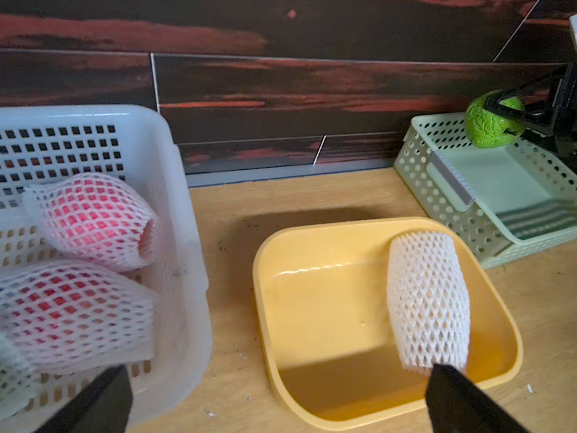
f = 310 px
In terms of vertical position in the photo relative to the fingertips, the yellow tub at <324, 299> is further up.
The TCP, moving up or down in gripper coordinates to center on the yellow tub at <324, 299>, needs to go 5.9 inches down.
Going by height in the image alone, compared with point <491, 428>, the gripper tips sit higher.
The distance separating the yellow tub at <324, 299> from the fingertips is 10.0 inches.
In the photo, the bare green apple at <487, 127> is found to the right of the gripper.
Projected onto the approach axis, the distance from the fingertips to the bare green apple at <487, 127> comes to 12.6 inches.
